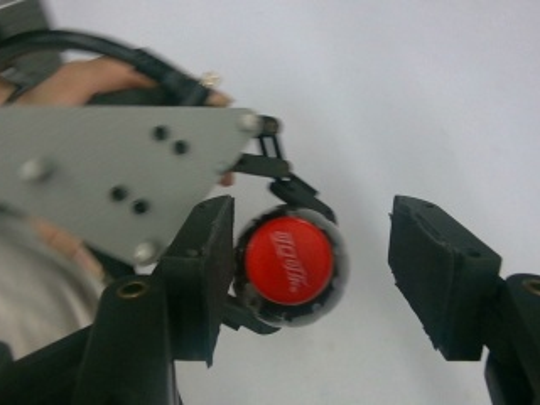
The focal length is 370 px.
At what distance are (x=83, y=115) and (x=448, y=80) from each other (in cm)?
32.9

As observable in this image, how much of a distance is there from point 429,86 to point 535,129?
102 millimetres

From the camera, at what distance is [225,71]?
1.171 feet

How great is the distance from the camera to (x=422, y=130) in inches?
13.11

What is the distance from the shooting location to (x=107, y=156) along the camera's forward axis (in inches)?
4.84

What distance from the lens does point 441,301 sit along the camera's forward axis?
0.252ft

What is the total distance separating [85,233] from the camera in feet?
0.409

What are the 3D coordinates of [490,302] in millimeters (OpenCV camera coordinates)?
(44, 20, 72)

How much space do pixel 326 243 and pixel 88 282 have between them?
0.293m

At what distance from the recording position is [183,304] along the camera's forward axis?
74mm

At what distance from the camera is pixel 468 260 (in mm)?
70

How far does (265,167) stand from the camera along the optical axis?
0.198 metres

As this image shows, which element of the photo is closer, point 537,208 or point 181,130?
point 181,130

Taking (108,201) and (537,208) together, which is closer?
(108,201)

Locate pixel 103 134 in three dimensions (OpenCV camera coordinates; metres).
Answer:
(-0.054, -0.022, 0.121)

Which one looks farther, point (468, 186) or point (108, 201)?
point (468, 186)

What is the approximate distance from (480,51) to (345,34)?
129 millimetres

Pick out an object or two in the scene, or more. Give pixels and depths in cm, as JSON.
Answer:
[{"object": "cap", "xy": [289, 259], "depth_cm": 14.1}]
